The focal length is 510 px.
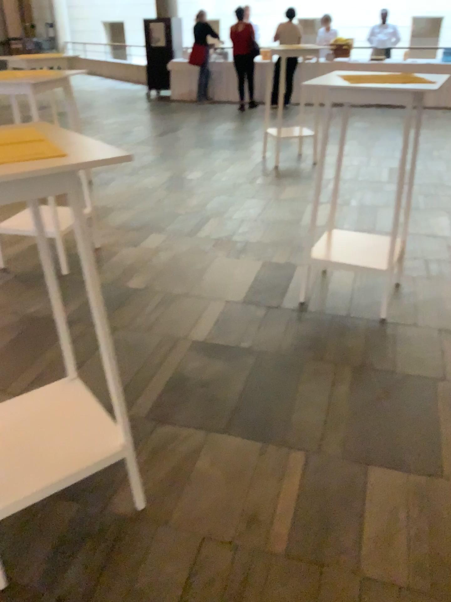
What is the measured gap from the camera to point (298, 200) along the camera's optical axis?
15.1ft

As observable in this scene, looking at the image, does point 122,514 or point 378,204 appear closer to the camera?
point 122,514

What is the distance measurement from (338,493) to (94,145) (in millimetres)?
1382

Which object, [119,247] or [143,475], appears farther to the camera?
[119,247]

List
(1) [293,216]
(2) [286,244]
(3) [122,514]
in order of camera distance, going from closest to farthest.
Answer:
(3) [122,514], (2) [286,244], (1) [293,216]

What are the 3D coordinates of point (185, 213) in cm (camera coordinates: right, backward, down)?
(-35, -433, -73)

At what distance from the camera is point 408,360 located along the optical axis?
2.45m

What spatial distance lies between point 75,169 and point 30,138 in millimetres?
321

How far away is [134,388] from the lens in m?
2.29

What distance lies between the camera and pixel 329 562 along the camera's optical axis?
1544mm

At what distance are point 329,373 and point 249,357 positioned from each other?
1.29 ft

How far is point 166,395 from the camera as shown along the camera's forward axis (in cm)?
225

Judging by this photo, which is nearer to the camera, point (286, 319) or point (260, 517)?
point (260, 517)

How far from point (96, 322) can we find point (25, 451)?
524 mm

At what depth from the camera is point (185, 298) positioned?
9.91 ft

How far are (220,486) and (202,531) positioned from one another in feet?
0.63

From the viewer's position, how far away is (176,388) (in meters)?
2.29

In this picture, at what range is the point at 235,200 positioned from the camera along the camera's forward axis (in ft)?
15.2

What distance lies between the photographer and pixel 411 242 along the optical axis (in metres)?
3.66

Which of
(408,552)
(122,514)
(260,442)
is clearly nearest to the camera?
(408,552)

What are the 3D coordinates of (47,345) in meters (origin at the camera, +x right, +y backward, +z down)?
(-0.92, -2.60, 0.24)

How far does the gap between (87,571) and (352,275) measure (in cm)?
234

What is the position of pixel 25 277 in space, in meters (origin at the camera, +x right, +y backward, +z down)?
(-1.33, -3.36, -0.14)
